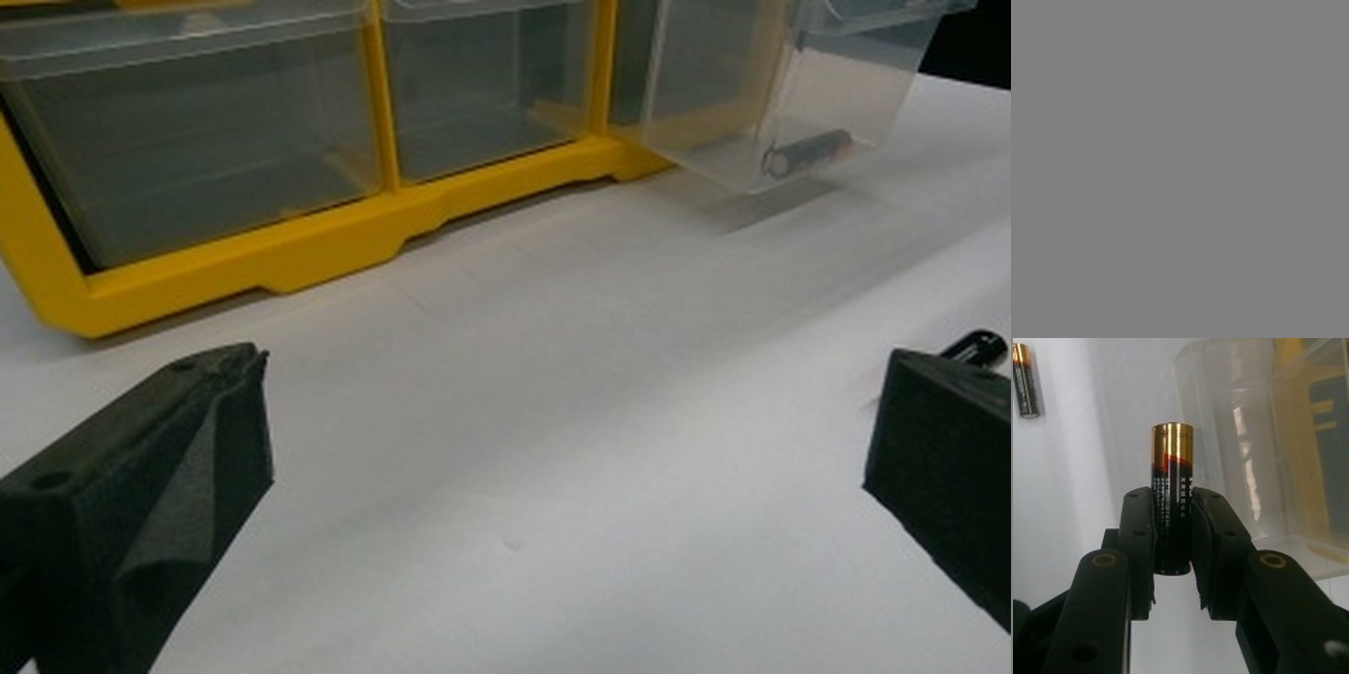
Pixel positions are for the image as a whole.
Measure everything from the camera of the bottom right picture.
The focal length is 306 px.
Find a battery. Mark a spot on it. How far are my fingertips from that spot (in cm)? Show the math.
Where the fingertips would meet: at (1170, 523), depth ≈ 11.2 cm
Battery: at (1170, 495), depth ≈ 10.2 cm
Ahead = object depth − fingertip depth = 10.2 − 11.2 = -1.0 cm
Right of the fingertips ≈ -0.1 cm
Down from the fingertips ≈ -1.0 cm
Total distance = √(ahead² + right² + down²) = √((-1.0)² + (-0.1)² + (-1.0)²) = 1.4 cm
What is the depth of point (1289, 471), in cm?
23.8
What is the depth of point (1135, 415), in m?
0.233
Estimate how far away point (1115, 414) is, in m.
0.232
